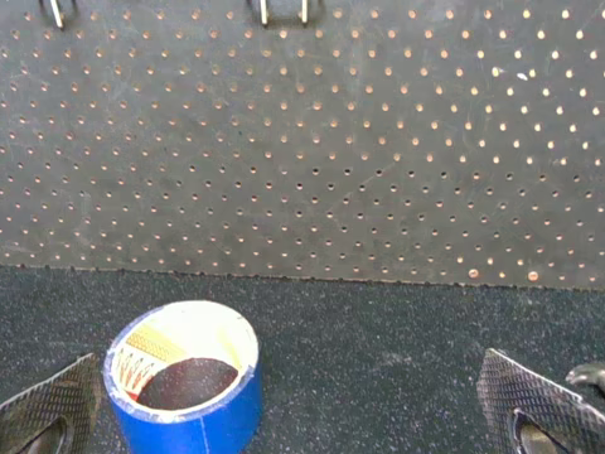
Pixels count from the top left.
Pixel (517, 370) or pixel (470, 110), which one's closer?
Answer: The closer one is pixel (517, 370).
Estimate the real-world distance between pixel (517, 370) and pixel (577, 358). Measure in m.
Answer: 0.273 meters or so.
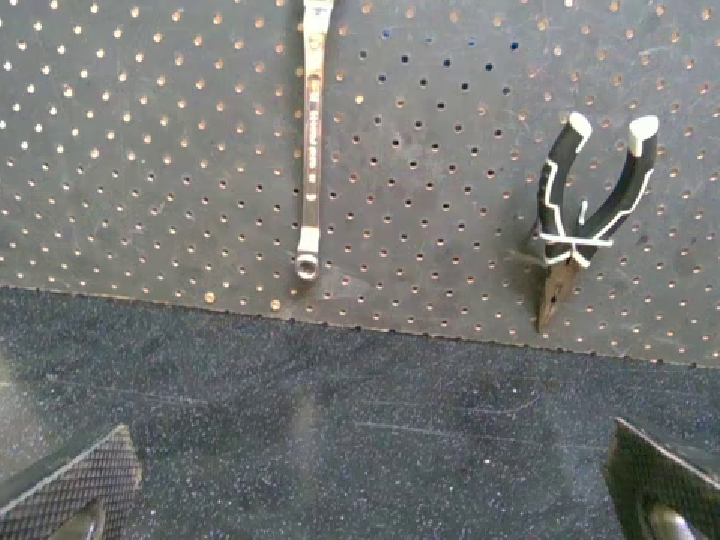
Pixel (344, 470) or pixel (647, 255), which one's closer?
Answer: The closer one is pixel (344, 470).
Estimate the real-world distance between pixel (698, 516) and pixel (474, 155). Measure in m.
Answer: 0.278 meters or so.
